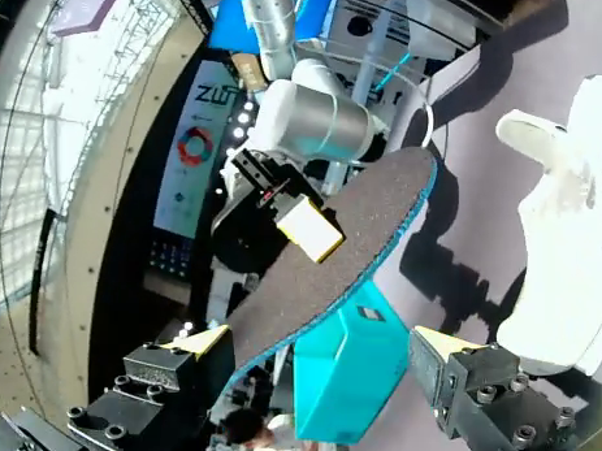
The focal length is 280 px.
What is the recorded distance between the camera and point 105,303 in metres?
4.975

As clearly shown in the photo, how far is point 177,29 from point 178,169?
3.313m

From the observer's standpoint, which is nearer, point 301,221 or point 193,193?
point 301,221

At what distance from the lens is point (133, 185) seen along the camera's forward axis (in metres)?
5.142

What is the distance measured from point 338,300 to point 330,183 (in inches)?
81.16

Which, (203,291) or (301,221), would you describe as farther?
(203,291)

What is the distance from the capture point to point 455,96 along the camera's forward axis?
516 millimetres

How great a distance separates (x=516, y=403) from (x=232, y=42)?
71.54 inches

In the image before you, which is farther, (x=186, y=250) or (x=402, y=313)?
(x=186, y=250)

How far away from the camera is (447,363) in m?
0.073

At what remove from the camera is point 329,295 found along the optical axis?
129mm

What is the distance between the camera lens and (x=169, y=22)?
417.0cm

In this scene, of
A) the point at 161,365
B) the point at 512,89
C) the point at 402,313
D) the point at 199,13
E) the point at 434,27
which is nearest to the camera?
the point at 161,365

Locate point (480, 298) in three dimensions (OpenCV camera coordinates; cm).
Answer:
(24.9, 10.3, 31.6)

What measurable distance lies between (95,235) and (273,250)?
617.4cm

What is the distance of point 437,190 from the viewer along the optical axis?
0.530 metres

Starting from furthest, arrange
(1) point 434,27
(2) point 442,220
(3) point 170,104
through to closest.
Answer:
1. (3) point 170,104
2. (1) point 434,27
3. (2) point 442,220

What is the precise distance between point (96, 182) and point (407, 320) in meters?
6.133

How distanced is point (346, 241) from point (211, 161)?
20.654 ft

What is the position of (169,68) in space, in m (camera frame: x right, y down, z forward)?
(-2.876, -3.326, 4.705)

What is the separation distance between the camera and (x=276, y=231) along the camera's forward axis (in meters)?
0.256

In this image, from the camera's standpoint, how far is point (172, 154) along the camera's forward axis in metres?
5.817

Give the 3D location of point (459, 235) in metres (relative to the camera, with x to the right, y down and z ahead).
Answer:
(0.268, 0.018, 0.412)
